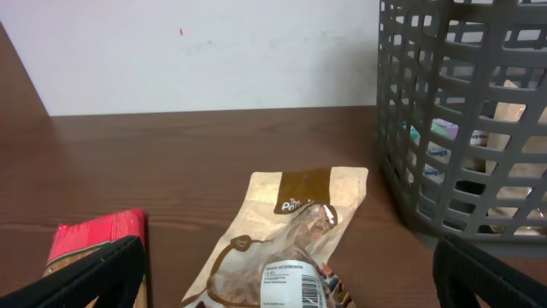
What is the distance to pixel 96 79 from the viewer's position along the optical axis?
1.985 feet

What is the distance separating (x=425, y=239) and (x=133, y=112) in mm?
633

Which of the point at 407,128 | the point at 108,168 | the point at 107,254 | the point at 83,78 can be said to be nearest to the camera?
the point at 107,254

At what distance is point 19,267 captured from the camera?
0.967 feet

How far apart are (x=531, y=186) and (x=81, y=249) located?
39.3 centimetres

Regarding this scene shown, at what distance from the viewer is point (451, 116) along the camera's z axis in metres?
0.20

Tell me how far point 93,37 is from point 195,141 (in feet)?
1.02

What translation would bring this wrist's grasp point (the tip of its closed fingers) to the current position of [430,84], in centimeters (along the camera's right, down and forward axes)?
(11.6, -8.6, 11.0)

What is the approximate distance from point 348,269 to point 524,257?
171mm

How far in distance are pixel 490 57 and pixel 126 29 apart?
604 mm

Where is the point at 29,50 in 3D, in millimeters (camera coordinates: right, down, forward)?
(-516, -219, 576)

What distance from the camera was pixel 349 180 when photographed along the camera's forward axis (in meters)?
0.32

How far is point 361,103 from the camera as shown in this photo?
0.61 meters

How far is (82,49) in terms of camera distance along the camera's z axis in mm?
571

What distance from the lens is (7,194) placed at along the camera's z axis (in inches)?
15.94

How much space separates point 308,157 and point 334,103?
21.9cm

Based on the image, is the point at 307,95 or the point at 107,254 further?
the point at 307,95

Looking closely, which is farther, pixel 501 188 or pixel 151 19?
pixel 151 19

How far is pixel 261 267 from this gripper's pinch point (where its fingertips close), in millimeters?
162

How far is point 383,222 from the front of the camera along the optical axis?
323 mm

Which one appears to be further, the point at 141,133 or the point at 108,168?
the point at 141,133

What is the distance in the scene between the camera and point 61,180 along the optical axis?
428 mm

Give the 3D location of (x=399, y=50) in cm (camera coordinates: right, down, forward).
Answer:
(12.2, -10.2, 27.2)

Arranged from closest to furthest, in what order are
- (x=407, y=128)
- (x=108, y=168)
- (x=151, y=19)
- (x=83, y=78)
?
(x=407, y=128) → (x=108, y=168) → (x=151, y=19) → (x=83, y=78)

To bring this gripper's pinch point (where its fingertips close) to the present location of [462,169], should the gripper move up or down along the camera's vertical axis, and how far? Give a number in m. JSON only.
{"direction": "up", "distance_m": 0.022}

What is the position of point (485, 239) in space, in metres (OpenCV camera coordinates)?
(0.193, 0.077, 0.252)

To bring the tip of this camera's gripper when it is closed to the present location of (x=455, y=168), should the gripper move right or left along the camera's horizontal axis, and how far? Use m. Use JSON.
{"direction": "right", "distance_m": 0.141}
